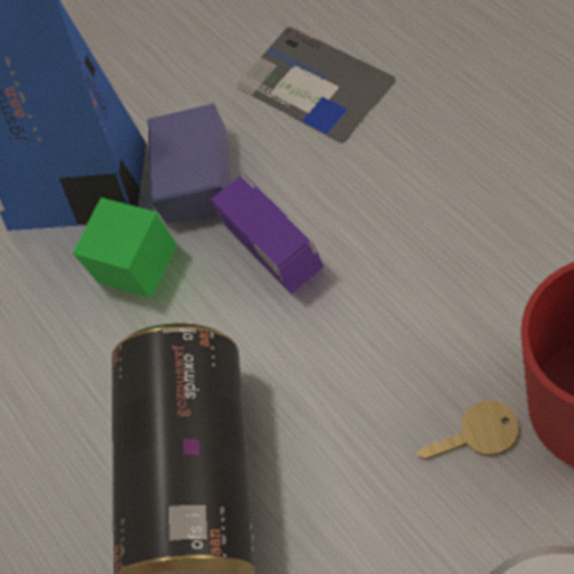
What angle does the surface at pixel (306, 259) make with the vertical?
1 deg
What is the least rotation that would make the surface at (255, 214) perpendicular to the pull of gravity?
0 deg
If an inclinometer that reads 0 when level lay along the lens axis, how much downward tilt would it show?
60 deg
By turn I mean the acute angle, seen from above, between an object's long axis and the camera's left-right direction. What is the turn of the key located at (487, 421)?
37 deg
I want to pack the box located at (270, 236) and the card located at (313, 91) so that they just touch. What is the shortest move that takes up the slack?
0.06 m
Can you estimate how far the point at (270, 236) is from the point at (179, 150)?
0.09 m
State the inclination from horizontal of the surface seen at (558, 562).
3 deg
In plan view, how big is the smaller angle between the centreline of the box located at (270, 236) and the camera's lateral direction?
51 deg
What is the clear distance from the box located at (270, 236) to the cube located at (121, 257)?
0.03 m
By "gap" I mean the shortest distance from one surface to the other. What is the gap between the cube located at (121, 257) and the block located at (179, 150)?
0.01 m
